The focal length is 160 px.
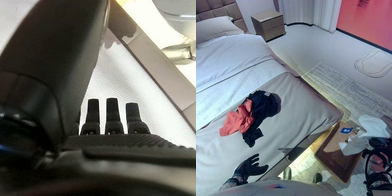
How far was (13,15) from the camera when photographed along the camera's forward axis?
0.370 meters

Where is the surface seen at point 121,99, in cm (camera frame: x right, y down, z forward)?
(5.0, 0.3, 33.7)

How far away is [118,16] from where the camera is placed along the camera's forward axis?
475mm

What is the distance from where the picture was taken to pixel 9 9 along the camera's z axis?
1.224ft

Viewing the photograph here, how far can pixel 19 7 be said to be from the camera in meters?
0.372

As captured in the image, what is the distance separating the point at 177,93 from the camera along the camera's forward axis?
43.6 cm

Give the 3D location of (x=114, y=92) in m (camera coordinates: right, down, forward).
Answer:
(0.035, -0.011, 0.339)

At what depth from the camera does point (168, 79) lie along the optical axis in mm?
443

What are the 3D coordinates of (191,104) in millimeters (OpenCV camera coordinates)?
(247, 15, 430)

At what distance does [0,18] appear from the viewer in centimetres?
37.4

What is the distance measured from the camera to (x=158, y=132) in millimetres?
339

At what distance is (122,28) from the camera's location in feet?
1.542
